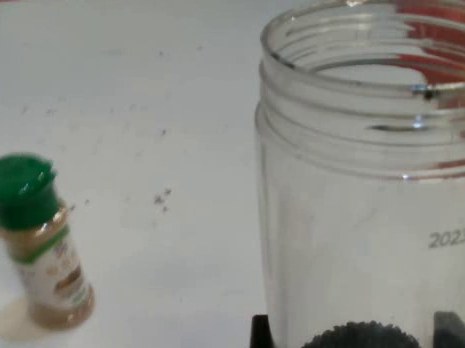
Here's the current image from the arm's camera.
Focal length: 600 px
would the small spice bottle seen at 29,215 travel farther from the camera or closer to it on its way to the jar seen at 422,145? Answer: Closer.
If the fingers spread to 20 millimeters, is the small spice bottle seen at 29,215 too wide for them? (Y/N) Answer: Y.
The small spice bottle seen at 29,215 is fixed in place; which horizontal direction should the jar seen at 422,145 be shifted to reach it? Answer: Left.
